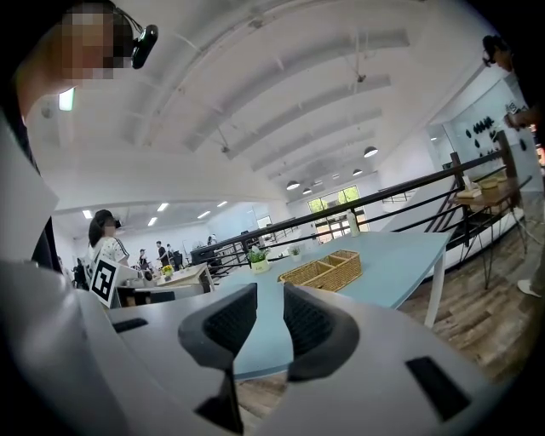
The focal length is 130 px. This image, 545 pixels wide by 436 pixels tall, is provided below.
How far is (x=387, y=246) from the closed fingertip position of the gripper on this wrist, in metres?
0.750

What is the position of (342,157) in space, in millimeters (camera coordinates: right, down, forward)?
(3285, -3021, 5241)

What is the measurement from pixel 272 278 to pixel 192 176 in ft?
10.435

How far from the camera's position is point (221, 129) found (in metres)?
2.738

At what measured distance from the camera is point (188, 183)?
8.642ft

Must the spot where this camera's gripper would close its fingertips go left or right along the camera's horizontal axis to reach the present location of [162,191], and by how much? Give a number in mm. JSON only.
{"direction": "left", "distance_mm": 2167}

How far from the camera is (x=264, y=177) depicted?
575.1cm

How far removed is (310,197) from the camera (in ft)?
21.235

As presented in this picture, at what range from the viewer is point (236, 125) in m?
2.814

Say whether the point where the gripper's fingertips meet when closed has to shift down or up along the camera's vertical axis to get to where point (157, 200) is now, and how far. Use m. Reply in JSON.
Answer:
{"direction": "up", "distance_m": 0.451}

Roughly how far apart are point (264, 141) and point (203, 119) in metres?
2.063

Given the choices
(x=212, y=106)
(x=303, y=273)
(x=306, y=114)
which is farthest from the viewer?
(x=306, y=114)

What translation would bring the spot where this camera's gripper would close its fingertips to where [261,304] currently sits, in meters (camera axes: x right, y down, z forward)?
(-0.036, 0.277, 0.354)

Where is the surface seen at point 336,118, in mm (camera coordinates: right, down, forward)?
(2054, -3293, 3231)

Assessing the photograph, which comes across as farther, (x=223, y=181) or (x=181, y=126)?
(x=223, y=181)

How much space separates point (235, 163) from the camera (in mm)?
4375

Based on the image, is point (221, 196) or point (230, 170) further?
point (230, 170)

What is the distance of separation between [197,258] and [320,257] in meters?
2.605

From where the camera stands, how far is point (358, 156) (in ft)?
16.694

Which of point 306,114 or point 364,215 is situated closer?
point 306,114

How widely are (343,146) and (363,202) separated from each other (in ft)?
16.394

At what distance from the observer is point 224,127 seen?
269.3 centimetres

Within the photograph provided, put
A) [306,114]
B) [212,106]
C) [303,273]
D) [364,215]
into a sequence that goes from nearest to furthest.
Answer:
[303,273], [212,106], [306,114], [364,215]

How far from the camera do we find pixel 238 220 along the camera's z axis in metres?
5.792

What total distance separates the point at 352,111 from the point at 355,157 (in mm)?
2727

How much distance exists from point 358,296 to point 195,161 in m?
3.909

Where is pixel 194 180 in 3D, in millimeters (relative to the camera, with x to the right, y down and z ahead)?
(-1902, -990, 2790)
